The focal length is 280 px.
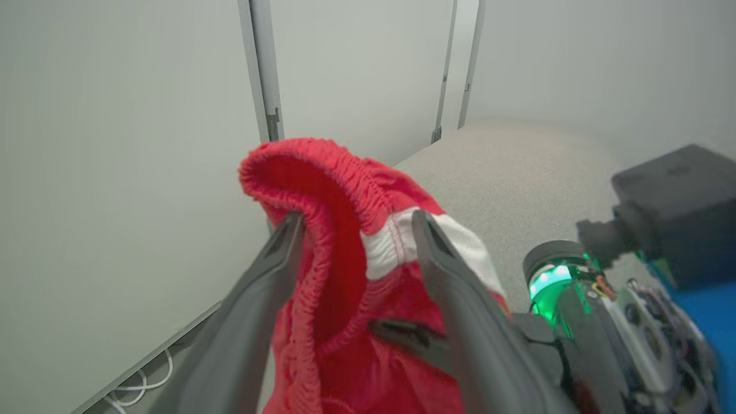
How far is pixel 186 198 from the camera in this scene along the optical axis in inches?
21.75

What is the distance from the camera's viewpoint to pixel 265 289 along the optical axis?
72 millimetres

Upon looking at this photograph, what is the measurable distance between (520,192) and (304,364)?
62.0cm

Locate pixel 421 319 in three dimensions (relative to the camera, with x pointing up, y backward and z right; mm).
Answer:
(-55, -125, 25)

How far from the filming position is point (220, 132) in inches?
22.45

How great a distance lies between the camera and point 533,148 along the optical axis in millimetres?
876

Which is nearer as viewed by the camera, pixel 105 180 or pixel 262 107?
pixel 105 180

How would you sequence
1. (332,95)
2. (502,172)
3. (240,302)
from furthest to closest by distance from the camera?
(332,95)
(502,172)
(240,302)

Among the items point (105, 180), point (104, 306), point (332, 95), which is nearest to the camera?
point (105, 180)

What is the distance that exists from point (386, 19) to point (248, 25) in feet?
1.577

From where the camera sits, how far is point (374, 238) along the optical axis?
106mm

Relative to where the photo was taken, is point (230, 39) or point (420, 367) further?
point (230, 39)

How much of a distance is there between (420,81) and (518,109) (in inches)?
20.56

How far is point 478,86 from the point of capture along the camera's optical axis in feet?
4.624

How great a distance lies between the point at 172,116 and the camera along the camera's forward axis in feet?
1.606

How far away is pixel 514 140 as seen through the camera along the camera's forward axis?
0.954m

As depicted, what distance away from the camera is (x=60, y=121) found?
37.3cm

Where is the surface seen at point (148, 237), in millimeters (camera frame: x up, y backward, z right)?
(-75, -514, -404)

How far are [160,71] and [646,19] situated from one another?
132.0 cm

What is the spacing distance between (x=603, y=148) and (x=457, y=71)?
721 millimetres

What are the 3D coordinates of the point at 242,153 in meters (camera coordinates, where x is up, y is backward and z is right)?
(0.096, -0.623, -0.273)

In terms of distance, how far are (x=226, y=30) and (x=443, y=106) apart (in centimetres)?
108.1

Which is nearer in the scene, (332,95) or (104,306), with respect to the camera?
(104,306)
